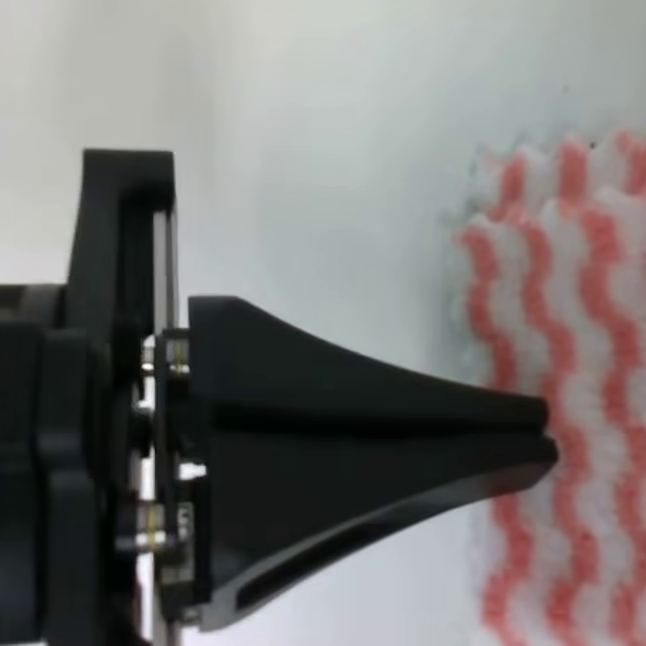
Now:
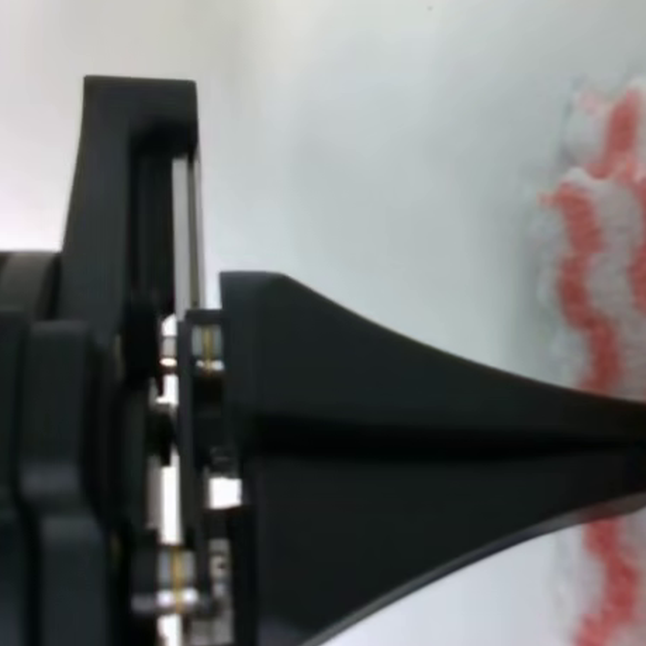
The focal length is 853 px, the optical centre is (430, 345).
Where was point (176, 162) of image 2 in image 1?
[156, 214]
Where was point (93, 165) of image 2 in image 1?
[95, 212]
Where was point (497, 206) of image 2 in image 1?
[420, 244]
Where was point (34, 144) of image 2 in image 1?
[38, 197]
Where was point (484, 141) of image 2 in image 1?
[409, 193]
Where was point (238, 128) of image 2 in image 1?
[212, 183]
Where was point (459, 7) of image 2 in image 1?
[388, 88]
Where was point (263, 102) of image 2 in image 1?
[233, 161]
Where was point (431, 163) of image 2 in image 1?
[368, 211]
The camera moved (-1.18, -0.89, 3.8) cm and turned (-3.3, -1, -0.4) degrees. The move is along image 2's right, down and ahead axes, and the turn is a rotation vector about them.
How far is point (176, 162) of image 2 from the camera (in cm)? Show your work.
Match in image 1: (156, 214)
Lens distortion: small
With the camera's turn undone = (156, 214) rotated by (3.3, 1, 0.4) degrees = (171, 162)
Parallax in x = 171 - 176 = -5 px, too small to triangulate
Depth by eye ≈ 13.4 cm
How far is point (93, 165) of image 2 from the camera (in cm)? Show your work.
Match in image 1: (95, 212)
Lens distortion: small
With the camera's turn undone = (95, 212) rotated by (3.3, 1, 0.4) degrees = (110, 160)
Parallax in x = 110 - 93 = 17 px
Pixels from centre = 110 - 430 = -320 px
Depth = (focal length × move right - pixels from centre × move ahead) / parallax = (853 × (-1.18) - (-320) × 3.8) / 17 = (-1006.54 - (-1216)) / 17 = 209.46 / 17 = 12.3 cm
